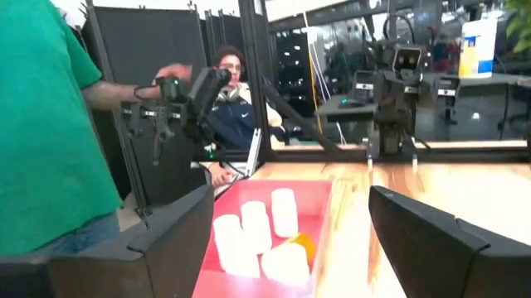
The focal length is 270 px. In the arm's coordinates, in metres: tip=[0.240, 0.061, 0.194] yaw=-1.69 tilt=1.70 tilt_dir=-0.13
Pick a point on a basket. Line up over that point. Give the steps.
Basket: at (311, 194)
Going straight down, the gripper lands: below the image
Offset right in the image: about 0.044 m
Offset up in the image: about 0.361 m
Image right, in the arm's axes = (cos(yaw), sin(yaw)) = (cos(-1.69), sin(-1.69)) = (-0.119, -0.993)
Image up, in the arm's axes = (-sin(yaw), cos(yaw)) = (0.993, -0.119)
Move = offset right * image right + offset up * image up = 0.044 * (-0.119, -0.993) + 0.361 * (0.993, -0.119) = (0.353, -0.087) m
Goal = tip + move = (0.240, 0.061) + (0.353, -0.087) = (0.593, -0.026) m
Length of the move = sqrt(0.353^2 + (-0.087)^2) = 0.364 m
Lined up before the move (within 0.02 m)? 0.364 >= 0.02, so no
